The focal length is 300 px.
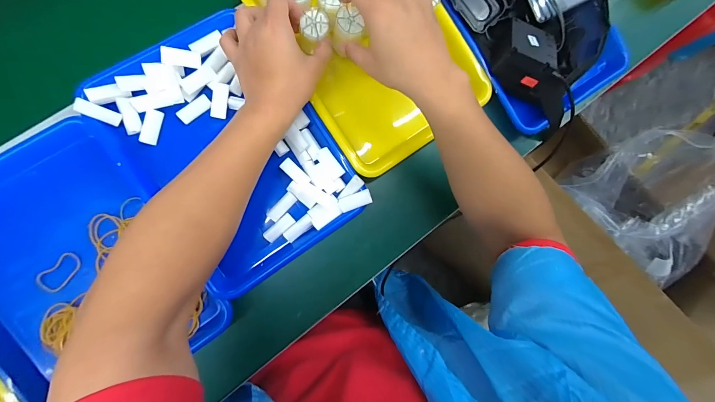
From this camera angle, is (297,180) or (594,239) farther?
(594,239)

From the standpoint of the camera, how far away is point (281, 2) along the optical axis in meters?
0.350

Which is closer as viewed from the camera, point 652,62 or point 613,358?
point 613,358

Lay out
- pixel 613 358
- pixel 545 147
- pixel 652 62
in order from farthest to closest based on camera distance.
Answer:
1. pixel 652 62
2. pixel 545 147
3. pixel 613 358

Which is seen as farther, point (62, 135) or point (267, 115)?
point (62, 135)

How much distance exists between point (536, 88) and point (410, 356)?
1.404ft

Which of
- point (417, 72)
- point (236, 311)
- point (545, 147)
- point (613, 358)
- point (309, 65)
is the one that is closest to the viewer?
point (613, 358)

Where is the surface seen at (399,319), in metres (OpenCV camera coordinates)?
(0.053, 0.150, 0.383)

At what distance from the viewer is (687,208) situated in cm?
51.8

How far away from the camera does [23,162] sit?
36.9 centimetres

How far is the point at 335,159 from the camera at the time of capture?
1.416 feet

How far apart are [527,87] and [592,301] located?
1.052 feet

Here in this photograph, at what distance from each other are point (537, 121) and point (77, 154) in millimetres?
668

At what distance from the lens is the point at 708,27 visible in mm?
911

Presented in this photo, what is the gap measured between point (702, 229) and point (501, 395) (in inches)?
21.90

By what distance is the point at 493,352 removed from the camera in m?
0.275

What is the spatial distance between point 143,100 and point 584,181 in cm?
74.4

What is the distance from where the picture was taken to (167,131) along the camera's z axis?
1.352ft

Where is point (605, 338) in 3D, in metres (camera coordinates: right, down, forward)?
(0.212, 0.117, 0.258)

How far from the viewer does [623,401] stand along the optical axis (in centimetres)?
21.0

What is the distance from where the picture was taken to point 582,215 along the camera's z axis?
562mm

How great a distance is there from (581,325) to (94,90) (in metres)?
0.596

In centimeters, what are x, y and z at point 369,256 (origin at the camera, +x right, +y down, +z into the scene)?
(2.0, 9.3, 50.1)
